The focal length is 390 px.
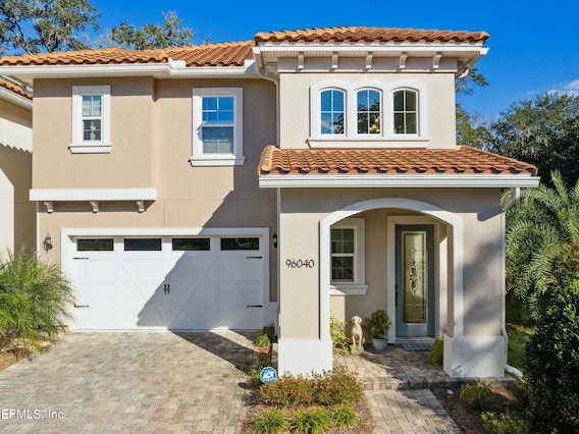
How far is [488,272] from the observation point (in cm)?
743

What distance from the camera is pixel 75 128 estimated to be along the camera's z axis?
1046 centimetres

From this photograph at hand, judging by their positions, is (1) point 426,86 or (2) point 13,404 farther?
(1) point 426,86

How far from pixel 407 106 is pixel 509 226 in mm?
4815

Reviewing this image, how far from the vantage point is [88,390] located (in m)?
7.08

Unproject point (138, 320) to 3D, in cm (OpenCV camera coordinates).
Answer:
(-429, 293, 1082)

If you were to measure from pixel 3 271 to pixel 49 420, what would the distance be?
444 centimetres

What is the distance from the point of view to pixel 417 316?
9.52 m

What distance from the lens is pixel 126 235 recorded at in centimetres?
1080

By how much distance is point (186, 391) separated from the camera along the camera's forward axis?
7.09 m

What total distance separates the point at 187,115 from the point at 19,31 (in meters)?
22.1

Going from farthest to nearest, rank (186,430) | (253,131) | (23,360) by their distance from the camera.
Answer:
(253,131)
(23,360)
(186,430)

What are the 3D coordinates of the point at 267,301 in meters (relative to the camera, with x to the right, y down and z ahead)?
(-0.61, 2.34, 10.76)

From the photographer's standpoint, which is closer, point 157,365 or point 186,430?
point 186,430

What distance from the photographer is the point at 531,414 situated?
5.51m

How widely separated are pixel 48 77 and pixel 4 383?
7695 millimetres

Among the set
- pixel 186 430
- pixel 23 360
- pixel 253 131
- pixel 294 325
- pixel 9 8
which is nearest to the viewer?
pixel 186 430

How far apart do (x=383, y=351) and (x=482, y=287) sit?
263 centimetres

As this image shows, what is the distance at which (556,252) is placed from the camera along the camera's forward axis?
10010 millimetres

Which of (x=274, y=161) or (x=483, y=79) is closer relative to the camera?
(x=274, y=161)

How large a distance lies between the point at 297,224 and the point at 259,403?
126 inches

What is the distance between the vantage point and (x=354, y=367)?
7.87 m

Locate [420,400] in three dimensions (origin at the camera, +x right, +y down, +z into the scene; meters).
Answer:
(2.27, 3.19, 6.78)
